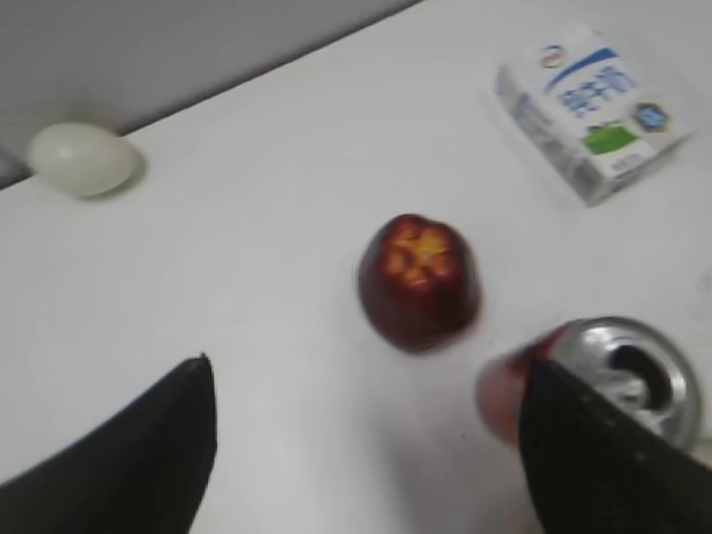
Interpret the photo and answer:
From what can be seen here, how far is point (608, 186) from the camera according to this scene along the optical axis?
363 millimetres

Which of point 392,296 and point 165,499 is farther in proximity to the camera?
point 392,296

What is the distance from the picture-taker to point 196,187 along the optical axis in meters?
0.372

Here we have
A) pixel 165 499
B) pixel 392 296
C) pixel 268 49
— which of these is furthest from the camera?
pixel 268 49

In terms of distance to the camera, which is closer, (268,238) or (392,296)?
(392,296)

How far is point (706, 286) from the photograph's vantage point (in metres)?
0.360

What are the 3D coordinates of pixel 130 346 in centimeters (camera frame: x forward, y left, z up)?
(34.5, 13.5, -4.8)

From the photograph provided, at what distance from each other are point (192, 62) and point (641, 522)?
0.383m

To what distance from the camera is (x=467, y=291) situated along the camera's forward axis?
1.016 feet

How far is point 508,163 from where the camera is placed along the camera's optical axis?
0.384 meters

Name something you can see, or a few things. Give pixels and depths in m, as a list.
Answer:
- dark red fruit (421, 280): 0.293 m

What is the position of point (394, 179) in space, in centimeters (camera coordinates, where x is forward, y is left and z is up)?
(37.5, -2.5, 5.8)

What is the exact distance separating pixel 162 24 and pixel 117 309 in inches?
6.91

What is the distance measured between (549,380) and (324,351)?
239mm

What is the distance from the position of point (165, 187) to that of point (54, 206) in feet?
0.239

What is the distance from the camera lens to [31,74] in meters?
0.331

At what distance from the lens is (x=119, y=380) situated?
0.340 metres

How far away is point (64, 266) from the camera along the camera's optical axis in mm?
361
